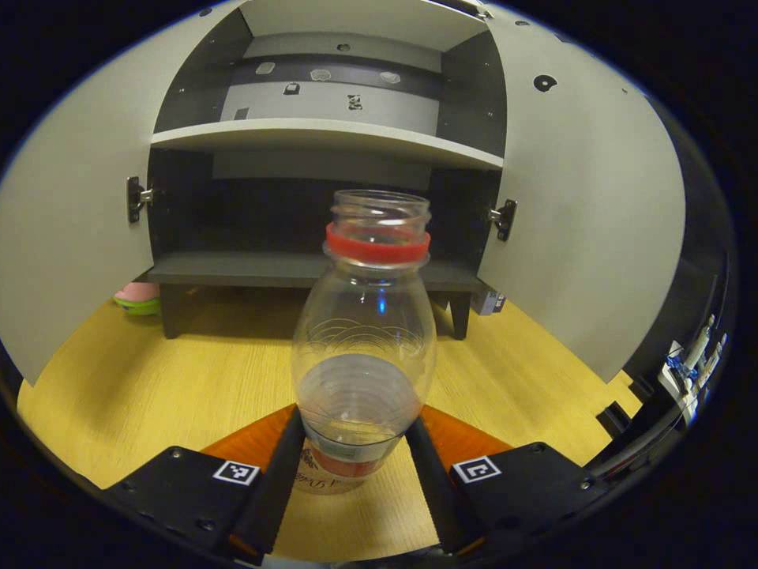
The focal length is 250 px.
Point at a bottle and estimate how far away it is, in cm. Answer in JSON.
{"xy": [365, 338], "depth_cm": 8.7}
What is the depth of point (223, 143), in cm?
26.9
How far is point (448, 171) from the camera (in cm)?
40.6
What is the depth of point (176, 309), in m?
0.303
